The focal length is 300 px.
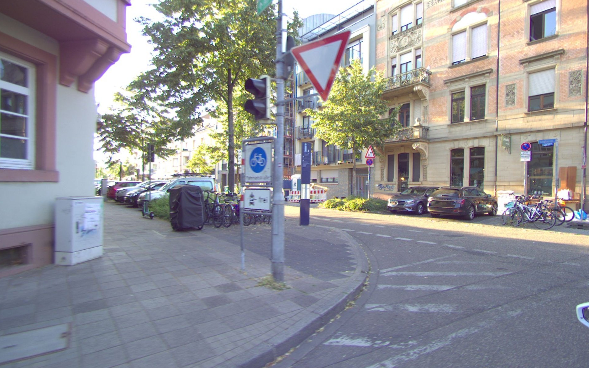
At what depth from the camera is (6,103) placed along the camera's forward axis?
7213 millimetres

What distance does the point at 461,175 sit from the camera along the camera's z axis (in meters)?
19.7

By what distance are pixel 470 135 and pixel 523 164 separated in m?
3.32

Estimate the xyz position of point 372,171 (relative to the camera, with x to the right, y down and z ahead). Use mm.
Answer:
(6493, -1024, 25154)

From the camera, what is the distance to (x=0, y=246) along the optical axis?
4211mm

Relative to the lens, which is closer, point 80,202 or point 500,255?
point 80,202

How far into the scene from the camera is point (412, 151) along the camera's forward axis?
884 inches

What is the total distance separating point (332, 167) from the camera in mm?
29018

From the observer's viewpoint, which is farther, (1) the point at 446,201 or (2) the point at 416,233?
(1) the point at 446,201

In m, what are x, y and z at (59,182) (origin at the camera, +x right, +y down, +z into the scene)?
(-3.93, -0.03, 5.12)

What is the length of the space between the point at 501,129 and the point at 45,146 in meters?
20.8

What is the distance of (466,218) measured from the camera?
13730 millimetres

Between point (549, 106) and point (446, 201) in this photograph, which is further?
point (549, 106)

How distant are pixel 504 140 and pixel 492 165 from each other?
159 centimetres

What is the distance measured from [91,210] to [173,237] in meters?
2.33

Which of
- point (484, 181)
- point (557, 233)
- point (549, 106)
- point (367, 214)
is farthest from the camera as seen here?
point (484, 181)

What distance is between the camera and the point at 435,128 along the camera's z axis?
21.1 metres

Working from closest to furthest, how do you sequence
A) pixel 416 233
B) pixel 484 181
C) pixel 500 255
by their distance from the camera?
pixel 500 255, pixel 416 233, pixel 484 181

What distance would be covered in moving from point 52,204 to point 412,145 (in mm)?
20252

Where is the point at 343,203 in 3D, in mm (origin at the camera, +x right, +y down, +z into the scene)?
(2975, 1141, 18447)

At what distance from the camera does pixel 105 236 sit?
7.24m

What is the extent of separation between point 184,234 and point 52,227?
3.35 metres

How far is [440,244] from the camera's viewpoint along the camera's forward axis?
7.78 meters
